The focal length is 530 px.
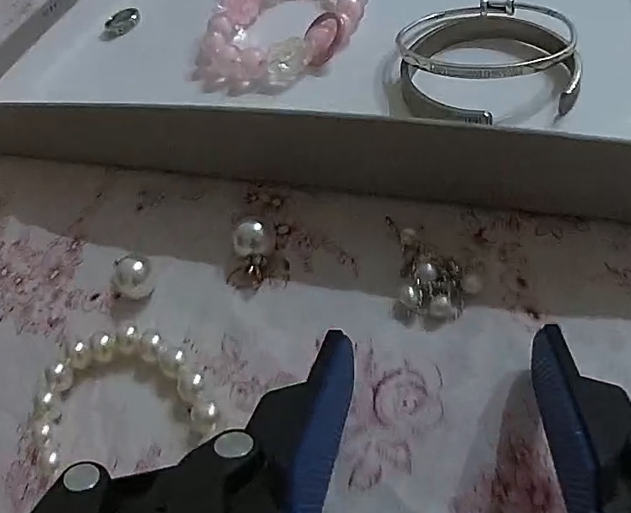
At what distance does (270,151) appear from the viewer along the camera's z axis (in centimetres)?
15.7

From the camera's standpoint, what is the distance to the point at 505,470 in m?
0.108

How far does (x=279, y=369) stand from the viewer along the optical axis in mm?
137

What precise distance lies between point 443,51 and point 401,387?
0.447ft

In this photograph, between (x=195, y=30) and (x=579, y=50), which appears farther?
(x=195, y=30)

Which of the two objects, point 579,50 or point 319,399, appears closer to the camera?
point 319,399

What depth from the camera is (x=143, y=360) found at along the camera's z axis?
0.146m

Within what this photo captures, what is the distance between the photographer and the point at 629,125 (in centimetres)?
15.5

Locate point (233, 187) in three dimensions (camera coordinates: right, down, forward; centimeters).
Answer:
(-2.8, -2.3, 17.7)

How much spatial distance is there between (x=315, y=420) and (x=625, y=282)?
9.3 centimetres

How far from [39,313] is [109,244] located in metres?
0.036

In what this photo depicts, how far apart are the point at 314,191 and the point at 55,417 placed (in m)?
0.109

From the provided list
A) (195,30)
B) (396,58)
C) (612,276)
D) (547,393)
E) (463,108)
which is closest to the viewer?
(547,393)

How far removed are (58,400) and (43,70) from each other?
0.197 m

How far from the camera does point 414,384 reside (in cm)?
12.6

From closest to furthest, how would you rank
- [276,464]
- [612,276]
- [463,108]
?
[276,464] → [612,276] → [463,108]

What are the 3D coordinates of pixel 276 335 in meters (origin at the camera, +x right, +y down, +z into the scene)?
(-0.011, 0.021, 0.142)

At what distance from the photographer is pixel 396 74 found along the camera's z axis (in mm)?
194

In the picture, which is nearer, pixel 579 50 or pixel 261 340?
pixel 261 340

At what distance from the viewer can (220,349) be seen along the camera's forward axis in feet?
0.472

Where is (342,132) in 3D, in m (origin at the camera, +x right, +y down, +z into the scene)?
(0.007, -0.033, 0.140)

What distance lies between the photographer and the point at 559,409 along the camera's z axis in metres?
0.090

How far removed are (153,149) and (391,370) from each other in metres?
0.110
